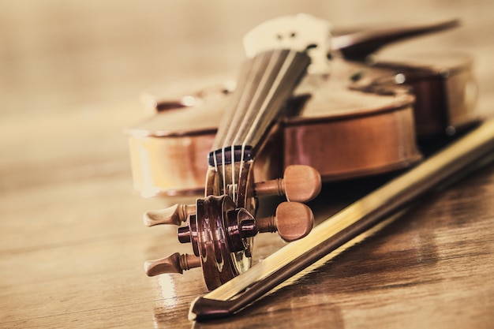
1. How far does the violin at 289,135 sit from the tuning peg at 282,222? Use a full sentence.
The segment joining the tuning peg at 282,222 and the violin at 289,135 has a length of 16.3 cm.
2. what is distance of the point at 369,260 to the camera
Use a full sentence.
From the viewpoint of this photo, the point at 369,260 is 52.6 cm away.
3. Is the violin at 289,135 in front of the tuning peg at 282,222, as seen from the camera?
No
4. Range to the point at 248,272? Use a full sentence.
Seen from the camera, the point at 248,272 lies at a depth of 48.8 cm.
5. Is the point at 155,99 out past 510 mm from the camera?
Yes
